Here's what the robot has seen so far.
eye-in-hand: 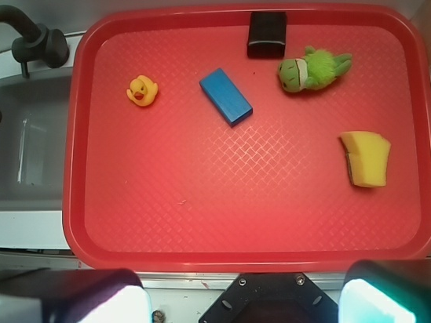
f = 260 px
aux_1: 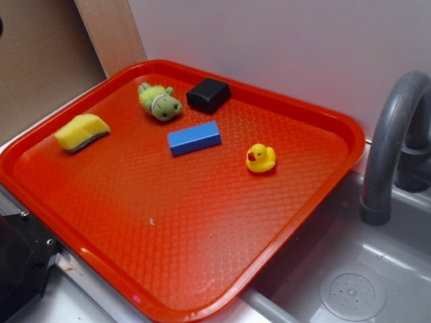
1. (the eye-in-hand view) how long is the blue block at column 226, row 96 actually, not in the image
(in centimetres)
It measures roughly 6.5 centimetres.
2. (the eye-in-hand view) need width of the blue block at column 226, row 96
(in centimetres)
The blue block at column 226, row 96: about 3.1 centimetres.
